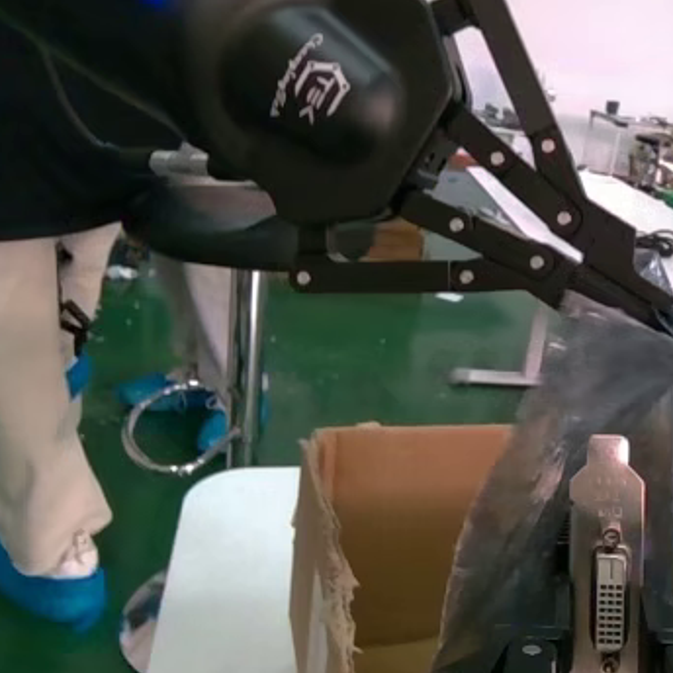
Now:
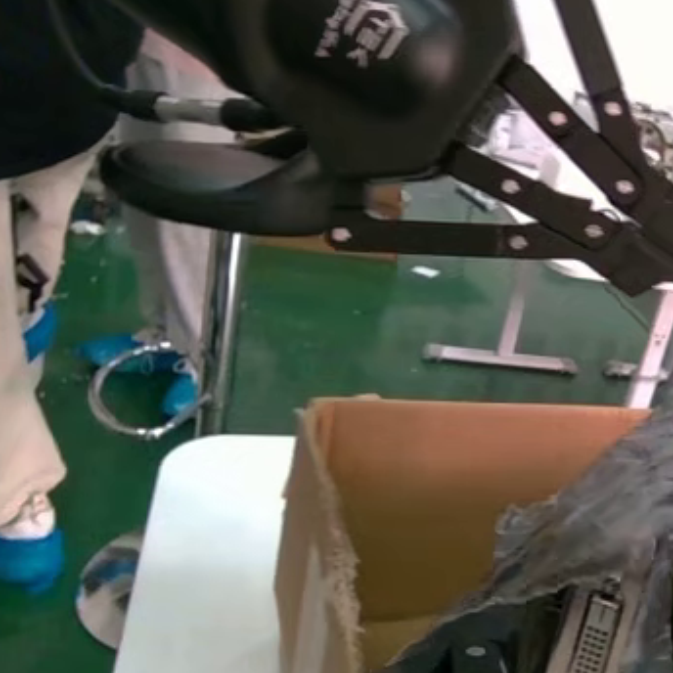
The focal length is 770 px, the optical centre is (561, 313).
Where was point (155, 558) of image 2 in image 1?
[178, 591]
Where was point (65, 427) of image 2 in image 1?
[105, 468]
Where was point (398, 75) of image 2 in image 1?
[345, 128]
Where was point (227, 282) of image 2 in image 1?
[249, 320]
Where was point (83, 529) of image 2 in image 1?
[124, 566]
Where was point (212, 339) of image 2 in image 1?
[237, 375]
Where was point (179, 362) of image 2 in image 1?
[210, 399]
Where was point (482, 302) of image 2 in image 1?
[506, 324]
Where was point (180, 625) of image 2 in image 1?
[202, 654]
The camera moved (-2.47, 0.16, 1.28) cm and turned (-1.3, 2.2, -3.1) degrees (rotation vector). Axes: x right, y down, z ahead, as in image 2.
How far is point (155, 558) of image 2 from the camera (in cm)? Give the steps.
In image 1: (178, 591)
Lens distortion: small
With the camera's turn undone = (178, 591) rotated by (1.3, -2.2, 3.1) degrees = (129, 555)
Parallax in x = 129 - 155 = -26 px
Pixels from centre = 129 - 561 = -432 px
Depth = (focal length × move right - pixels from centre × move ahead) / parallax = (770 × (-2.47) - (-432) × 1.28) / (-26) = (-1901.9 - (-552.96)) / (-26) = -1348.94 / (-26) = 51.9 cm
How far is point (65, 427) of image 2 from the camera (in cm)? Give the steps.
In image 1: (105, 468)
Lens distortion: too large to triangulate
Estimated depth ≈ 173.6 cm
